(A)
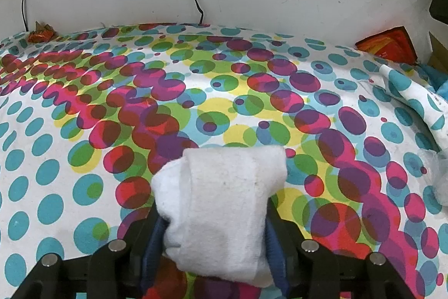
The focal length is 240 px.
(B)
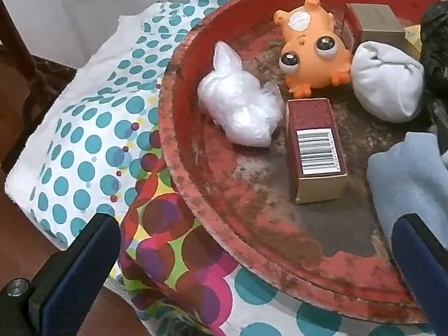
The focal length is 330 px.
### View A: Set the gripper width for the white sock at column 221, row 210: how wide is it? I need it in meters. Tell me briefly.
I'd estimate 0.05 meters.

